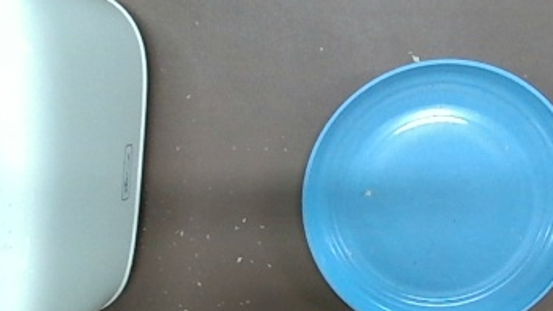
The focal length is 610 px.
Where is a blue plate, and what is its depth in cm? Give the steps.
Position in the image: (443, 188)
Opposite edges: (344, 299), (544, 99)
Apparent span = sqrt((544 - 344)^2 + (299 - 99)^2) = 283 px
Actual span: about 19.7 cm
Distance = focal length * actual span / apparent span = 610 * 19.7 / 283 = 42.5 cm
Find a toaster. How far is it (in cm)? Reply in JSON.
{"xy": [2, 68], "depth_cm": 27.5}
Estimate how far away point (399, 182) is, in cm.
44.2
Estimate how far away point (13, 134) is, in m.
0.281
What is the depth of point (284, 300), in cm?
46.7
